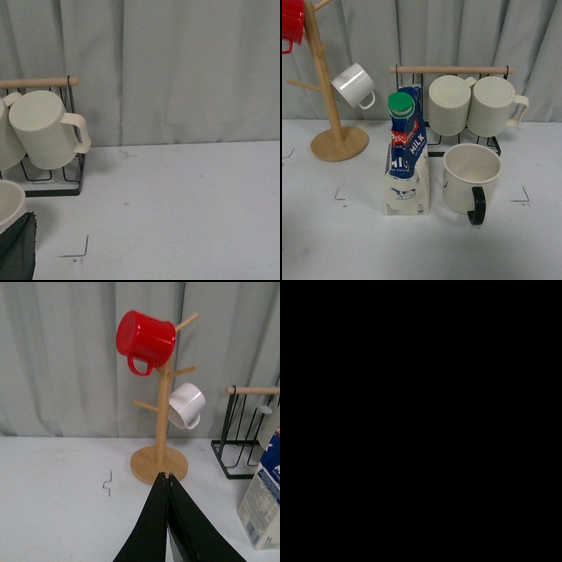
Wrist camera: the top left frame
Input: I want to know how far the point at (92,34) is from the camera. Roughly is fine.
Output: About 0.49 metres.
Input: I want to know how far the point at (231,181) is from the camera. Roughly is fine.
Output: About 0.54 metres.
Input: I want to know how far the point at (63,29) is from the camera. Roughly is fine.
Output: About 0.46 metres.
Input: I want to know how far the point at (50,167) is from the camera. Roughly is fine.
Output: About 0.47 metres.
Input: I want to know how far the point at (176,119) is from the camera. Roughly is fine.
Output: About 0.59 metres.
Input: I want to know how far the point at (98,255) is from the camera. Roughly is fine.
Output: About 0.40 metres.
